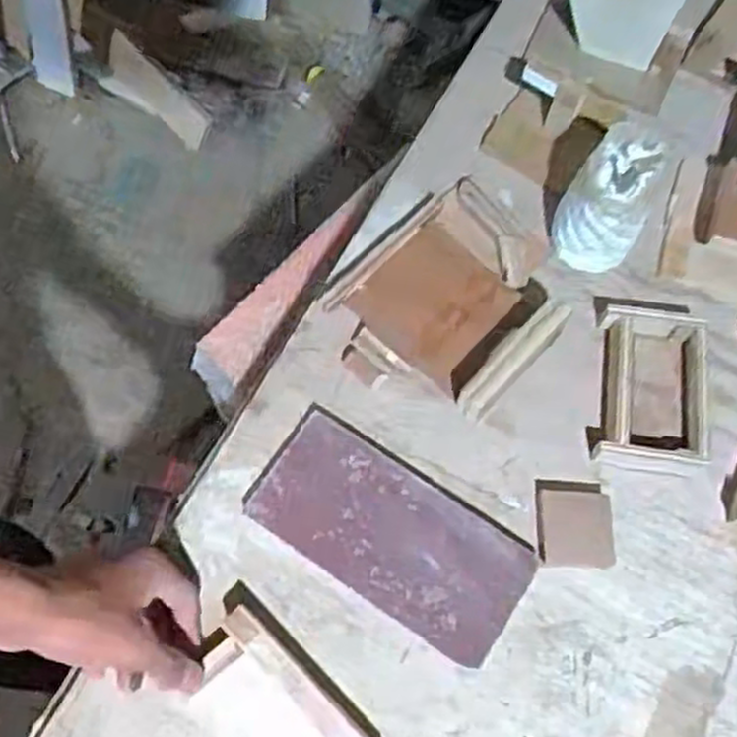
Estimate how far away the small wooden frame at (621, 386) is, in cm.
58.2
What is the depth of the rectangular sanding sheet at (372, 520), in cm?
54.4
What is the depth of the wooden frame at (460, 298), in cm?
59.3
